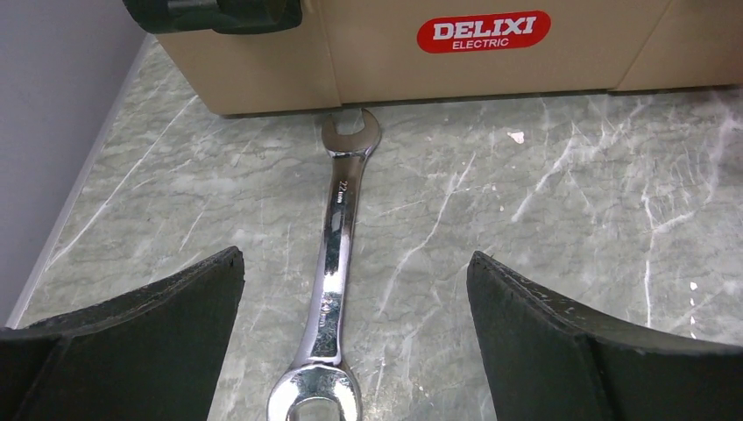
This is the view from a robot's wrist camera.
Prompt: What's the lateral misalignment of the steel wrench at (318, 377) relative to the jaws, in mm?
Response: left 21

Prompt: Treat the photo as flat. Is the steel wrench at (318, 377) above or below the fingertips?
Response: below

